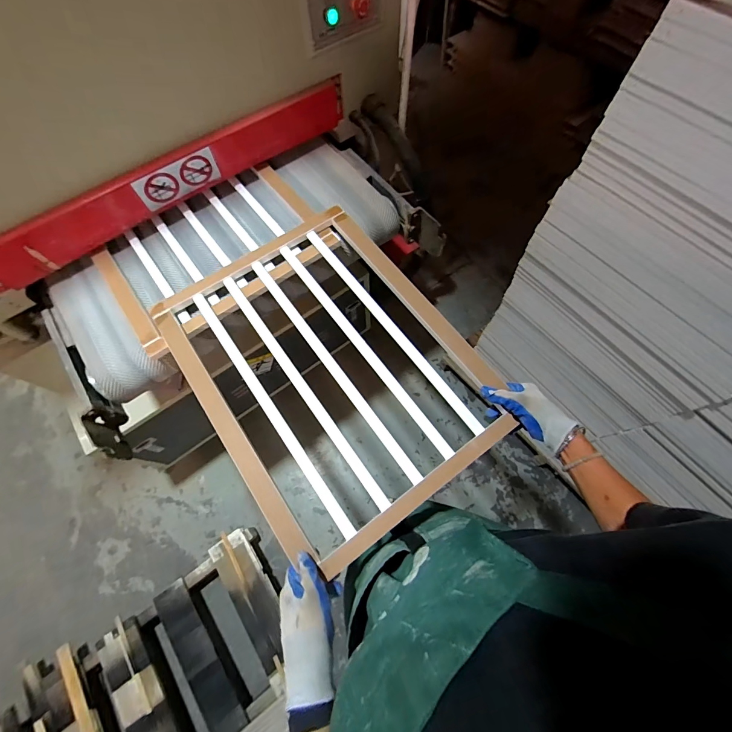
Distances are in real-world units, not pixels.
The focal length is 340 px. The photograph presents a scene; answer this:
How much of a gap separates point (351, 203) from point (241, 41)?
1.291 ft

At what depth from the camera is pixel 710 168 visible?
1.501 feet

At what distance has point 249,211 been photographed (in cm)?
85.4

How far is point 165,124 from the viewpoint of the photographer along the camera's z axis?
80.8 cm

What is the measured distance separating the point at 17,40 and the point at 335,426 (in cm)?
85.9

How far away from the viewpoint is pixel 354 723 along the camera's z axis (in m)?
0.26

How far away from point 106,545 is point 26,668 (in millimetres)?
422

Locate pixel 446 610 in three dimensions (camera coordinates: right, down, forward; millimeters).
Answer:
(65, 195, 274)

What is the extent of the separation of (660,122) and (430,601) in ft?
2.18

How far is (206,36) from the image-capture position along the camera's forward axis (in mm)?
721

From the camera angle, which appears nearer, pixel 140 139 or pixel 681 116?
pixel 681 116

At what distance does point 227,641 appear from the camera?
4.380 ft

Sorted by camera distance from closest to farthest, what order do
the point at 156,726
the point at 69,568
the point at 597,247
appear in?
1. the point at 597,247
2. the point at 156,726
3. the point at 69,568

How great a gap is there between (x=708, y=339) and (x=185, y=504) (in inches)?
69.30

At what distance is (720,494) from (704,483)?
3.4cm

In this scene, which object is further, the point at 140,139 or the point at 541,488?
the point at 541,488

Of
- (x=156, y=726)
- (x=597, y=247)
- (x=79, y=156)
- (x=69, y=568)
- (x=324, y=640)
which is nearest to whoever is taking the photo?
(x=324, y=640)

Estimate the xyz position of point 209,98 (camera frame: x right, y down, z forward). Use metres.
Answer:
(-0.367, -0.628, 0.802)

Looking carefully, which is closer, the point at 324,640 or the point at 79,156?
the point at 324,640

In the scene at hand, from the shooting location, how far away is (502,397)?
0.59 metres

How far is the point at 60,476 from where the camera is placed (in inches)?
61.67

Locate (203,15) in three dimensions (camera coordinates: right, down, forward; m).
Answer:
(-0.329, -0.712, 0.695)

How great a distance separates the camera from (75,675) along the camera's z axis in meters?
1.24
